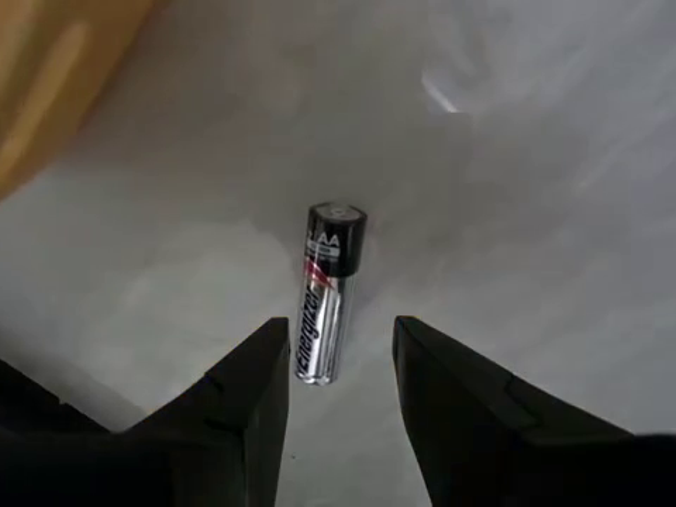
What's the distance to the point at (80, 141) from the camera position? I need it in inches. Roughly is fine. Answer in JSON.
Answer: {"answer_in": 4}
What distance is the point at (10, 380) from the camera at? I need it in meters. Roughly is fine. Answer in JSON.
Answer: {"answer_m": 0.14}
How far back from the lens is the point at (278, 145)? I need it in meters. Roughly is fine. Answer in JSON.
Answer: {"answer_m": 0.11}
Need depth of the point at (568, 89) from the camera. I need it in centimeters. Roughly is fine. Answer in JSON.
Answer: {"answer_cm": 11}
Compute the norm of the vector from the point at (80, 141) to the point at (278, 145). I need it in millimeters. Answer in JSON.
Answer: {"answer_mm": 51}
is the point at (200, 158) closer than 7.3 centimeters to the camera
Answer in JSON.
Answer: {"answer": false}
